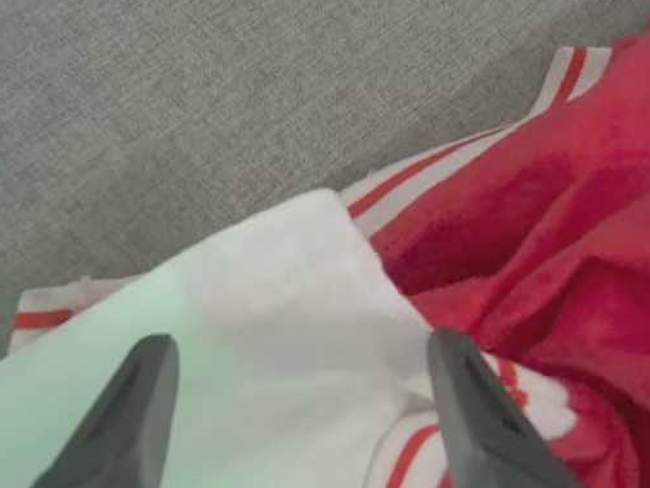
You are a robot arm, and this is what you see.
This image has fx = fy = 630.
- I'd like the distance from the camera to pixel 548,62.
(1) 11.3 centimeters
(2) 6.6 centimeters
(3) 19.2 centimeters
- 3
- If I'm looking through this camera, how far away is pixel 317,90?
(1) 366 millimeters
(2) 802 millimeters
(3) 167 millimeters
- 3
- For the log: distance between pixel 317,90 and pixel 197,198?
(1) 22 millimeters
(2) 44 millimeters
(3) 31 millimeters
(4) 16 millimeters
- 2
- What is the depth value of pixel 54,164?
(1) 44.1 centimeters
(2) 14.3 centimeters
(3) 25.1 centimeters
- 2
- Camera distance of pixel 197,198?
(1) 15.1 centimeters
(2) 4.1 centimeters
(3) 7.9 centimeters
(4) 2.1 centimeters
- 1
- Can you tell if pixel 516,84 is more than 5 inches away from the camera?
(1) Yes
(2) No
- 1
